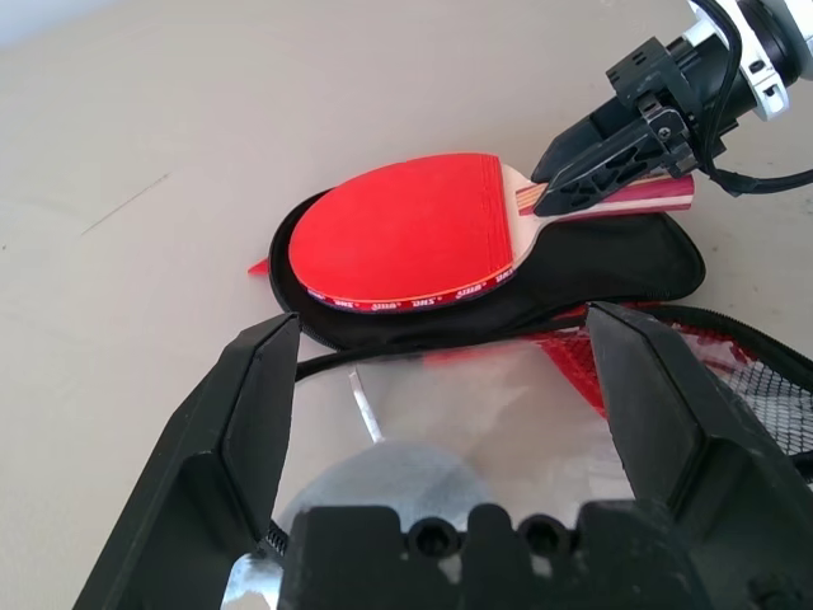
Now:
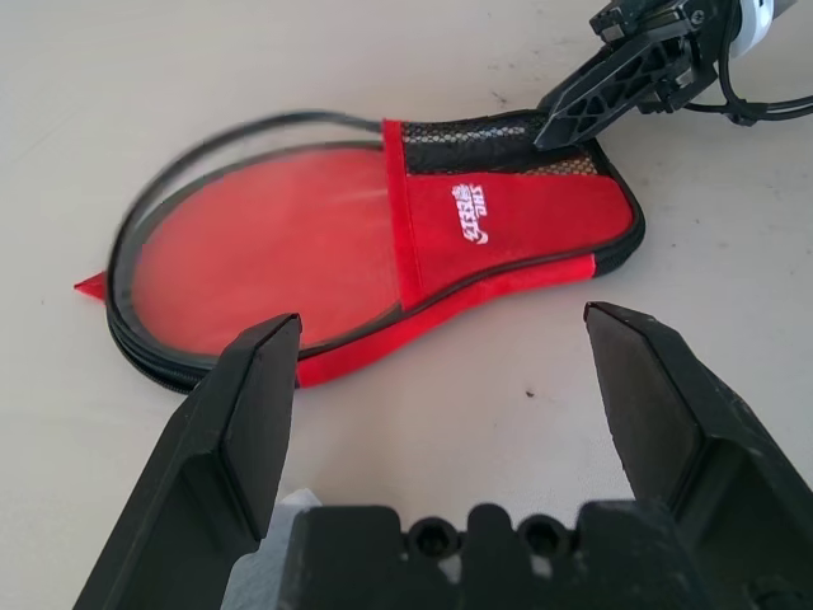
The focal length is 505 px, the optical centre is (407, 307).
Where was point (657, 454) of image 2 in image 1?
on the gripper
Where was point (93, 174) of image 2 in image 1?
[257, 183]
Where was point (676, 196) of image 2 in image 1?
[741, 264]
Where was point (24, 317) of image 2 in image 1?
[207, 287]
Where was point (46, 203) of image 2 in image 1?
[221, 202]
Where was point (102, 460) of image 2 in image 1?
hidden
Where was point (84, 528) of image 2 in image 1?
hidden
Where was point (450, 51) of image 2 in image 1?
[556, 115]
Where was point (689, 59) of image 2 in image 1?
moved
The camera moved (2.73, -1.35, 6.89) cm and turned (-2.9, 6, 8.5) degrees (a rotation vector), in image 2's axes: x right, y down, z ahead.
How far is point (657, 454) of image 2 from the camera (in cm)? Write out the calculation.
Match in image 1: it moves with the camera, so can't triangulate
Estimated depth ~ 8.6 cm
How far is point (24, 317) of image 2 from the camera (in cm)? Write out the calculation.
Match in image 1: (207, 287)
Lens distortion: small
Without the rotation = (207, 287) rotated by (2.9, -6, -8.5) degrees = (140, 295)
Shift in x = 140 - 24 = 116 px
Pixels from centre = 140 - 407 = -267 px
Depth = (focal length * move right - pixels from centre * move ahead) / shift = (505 * 2.73 - (-267) * 6.89) / 116 = (1378.65 - (-1839.63)) / 116 = 3218.28 / 116 = 27.7 cm
